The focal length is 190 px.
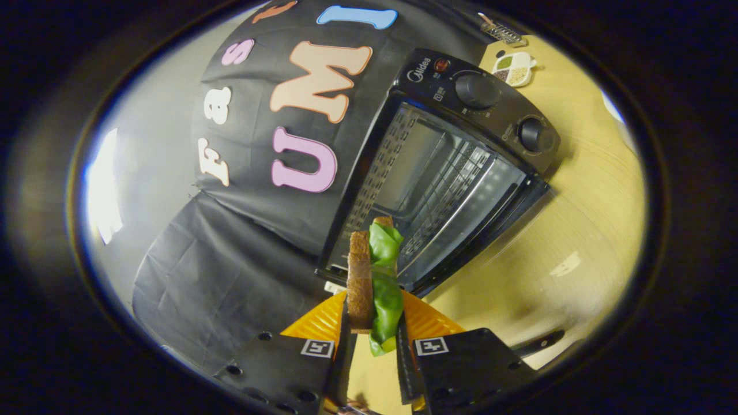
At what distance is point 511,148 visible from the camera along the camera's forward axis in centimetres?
13.1

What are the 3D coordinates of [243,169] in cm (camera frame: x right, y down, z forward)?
(-65.1, -26.2, 75.6)

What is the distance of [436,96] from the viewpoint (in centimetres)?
11.2

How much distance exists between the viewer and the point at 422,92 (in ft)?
0.369

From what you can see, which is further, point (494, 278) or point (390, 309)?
point (494, 278)

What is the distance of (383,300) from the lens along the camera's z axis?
0.098 metres

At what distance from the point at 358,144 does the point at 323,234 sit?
0.558 meters

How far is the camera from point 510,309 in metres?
0.140

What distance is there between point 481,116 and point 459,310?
0.272 m

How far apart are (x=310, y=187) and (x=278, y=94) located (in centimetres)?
47.3

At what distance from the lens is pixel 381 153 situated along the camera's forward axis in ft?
0.527

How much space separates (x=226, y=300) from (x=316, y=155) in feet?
3.079

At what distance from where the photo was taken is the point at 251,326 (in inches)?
24.20

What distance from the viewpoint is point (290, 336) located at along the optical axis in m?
0.063

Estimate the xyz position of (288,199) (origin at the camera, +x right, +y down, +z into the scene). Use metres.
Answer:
(-0.406, -0.089, 0.835)

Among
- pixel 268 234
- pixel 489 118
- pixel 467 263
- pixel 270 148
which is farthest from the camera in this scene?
pixel 268 234

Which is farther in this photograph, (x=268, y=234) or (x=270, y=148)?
(x=268, y=234)

